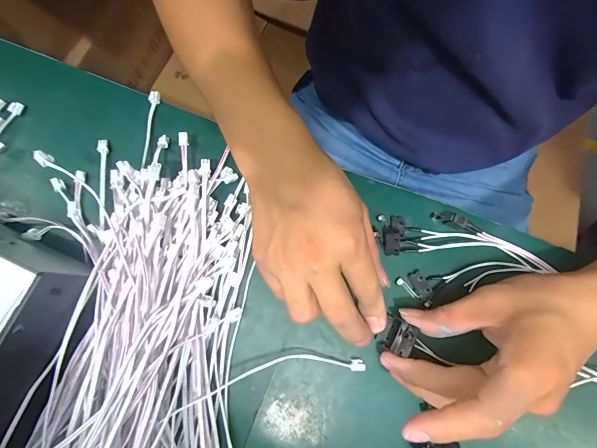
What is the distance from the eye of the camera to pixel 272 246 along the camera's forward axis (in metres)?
0.220

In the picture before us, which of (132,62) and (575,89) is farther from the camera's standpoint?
(132,62)

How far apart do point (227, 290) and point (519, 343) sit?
0.181 m

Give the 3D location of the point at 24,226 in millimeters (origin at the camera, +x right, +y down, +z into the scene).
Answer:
(-208, 2, 264)

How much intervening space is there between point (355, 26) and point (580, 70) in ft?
0.661

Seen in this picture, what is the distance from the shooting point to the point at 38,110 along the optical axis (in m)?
0.287

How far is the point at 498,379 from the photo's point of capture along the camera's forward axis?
0.174m

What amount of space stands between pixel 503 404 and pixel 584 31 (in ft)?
0.930

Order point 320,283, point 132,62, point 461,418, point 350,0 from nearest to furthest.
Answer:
point 461,418, point 320,283, point 350,0, point 132,62

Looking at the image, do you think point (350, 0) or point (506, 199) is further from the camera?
point (506, 199)

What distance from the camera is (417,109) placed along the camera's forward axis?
14.82 inches

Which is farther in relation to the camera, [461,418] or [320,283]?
[320,283]

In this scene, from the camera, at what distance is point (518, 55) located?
286 mm

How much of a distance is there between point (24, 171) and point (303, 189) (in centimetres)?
22.9

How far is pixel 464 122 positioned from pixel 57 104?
0.389 m

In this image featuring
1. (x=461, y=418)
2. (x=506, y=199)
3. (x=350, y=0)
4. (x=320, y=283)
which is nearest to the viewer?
(x=461, y=418)

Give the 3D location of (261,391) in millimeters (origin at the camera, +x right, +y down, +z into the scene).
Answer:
(-26, 117, 242)

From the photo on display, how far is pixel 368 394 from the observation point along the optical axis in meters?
0.245

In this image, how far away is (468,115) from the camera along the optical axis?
0.361m

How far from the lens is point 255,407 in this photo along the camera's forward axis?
0.240m

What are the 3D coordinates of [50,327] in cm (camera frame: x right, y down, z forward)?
(-14.7, 6.1, 20.5)

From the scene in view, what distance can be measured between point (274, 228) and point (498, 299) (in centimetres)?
14.1

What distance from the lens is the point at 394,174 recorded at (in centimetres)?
48.3
